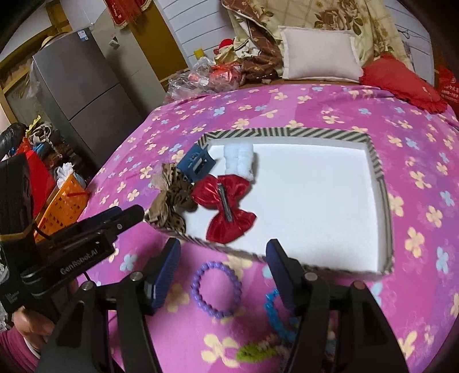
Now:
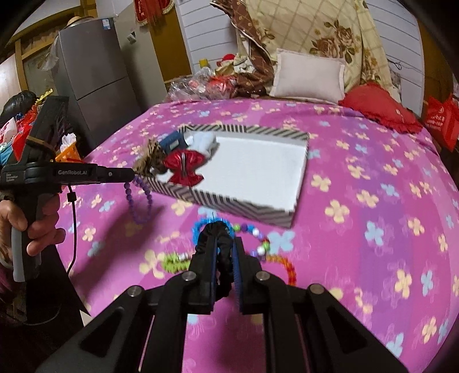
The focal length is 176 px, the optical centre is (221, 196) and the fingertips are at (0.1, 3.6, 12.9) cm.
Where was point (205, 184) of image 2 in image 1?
[261, 227]
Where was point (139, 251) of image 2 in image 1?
[194, 332]
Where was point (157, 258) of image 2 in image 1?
[224, 345]
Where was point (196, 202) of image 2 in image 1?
[258, 260]
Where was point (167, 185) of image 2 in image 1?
[212, 245]
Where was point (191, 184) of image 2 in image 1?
[242, 229]
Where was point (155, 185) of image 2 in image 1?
[190, 240]
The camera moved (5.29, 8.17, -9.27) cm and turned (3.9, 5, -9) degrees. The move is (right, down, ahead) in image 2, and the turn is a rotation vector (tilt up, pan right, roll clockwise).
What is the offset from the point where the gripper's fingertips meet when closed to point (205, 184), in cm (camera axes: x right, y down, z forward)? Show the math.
Match in image 1: (261, 227)
Lens distortion: small
Without the rotation = (261, 227) rotated by (-3.9, -5, 9) degrees = (239, 244)
Disparity in y = 244 − 184 = 60 px
Pixels from centre = 244 − 196 = 48 px
Depth = (focal length × move down − pixels from centre × move ahead) / disparity = (176 × 8.17 − 48 × (-9.27)) / 60 = (1437.92 − (-444.96)) / 60 = 1882.88 / 60 = 31.4 cm
Right of the camera = (x − centre x) × depth / focal length = (205 − 221) × 31.4 / 176 = -2.9 cm
Down from the camera = (y − centre y) × depth / focal length = (184 − 196) × 31.4 / 176 = -2.1 cm
From the fingertips = (right, down, depth) − fingertips = (-2.9, -2.1, 31.4) − (0.1, 3.6, 12.9) = (-3.0, -5.7, 18.5) cm
Between the fingers? no
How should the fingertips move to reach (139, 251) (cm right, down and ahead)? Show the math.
Match in image 1: (194, 332)
Lens distortion: too large to triangulate
Depth ≈ 23.3 cm
Right of the camera ≈ -12.2 cm
Down from the camera ≈ 8.3 cm
From the fingertips = (right, down, depth) − fingertips = (-12.2, 8.3, 23.3) − (0.1, 3.6, 12.9) = (-12.3, 4.7, 10.4) cm
Between the fingers? no
